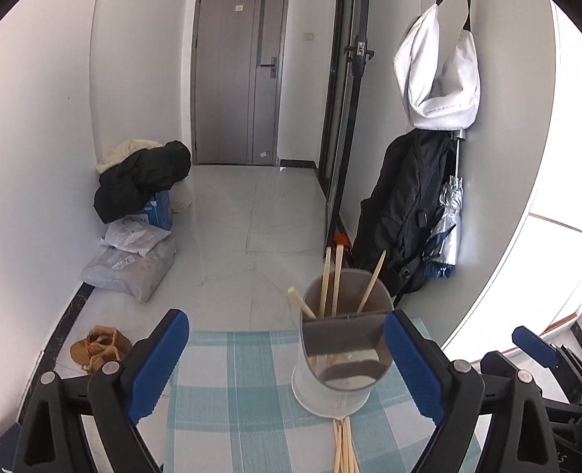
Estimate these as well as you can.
How far is the holder from where the picture was taken? Write NOT_FOUND for anything that's not in the picture. 292 millimeters
